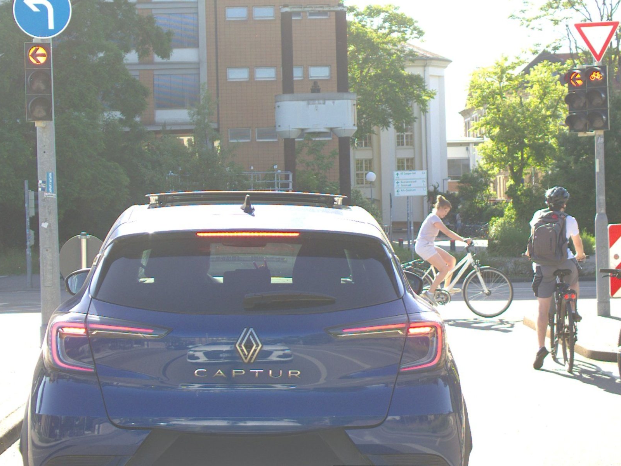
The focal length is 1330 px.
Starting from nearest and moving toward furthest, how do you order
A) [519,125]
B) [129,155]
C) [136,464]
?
[136,464]
[129,155]
[519,125]

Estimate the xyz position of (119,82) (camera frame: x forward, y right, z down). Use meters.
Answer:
(54.56, -7.85, -6.14)

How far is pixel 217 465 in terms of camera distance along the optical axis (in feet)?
15.9

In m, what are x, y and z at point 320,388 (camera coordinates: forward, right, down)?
(4.90, 0.03, 0.57)

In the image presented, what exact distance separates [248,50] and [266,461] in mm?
75480

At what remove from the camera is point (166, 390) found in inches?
193

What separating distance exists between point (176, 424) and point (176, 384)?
0.14 m

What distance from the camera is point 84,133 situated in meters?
52.5

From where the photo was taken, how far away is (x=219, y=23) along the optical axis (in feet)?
260

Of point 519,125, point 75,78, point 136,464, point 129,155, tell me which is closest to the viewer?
point 136,464

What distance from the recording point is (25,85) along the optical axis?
174ft

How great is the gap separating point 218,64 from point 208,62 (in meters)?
0.62

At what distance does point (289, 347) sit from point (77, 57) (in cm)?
5067

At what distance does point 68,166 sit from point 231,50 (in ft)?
68.1

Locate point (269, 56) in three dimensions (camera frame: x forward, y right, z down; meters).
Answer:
(79.39, -2.48, -10.46)

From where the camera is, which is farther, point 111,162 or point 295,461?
point 111,162

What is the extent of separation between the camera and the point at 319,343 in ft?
16.1

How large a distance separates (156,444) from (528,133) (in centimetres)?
7197

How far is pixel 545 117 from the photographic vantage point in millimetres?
75681

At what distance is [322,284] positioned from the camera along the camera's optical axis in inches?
197

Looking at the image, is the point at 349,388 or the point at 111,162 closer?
the point at 349,388

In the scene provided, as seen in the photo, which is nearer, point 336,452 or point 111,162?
point 336,452

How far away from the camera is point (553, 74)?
7287cm
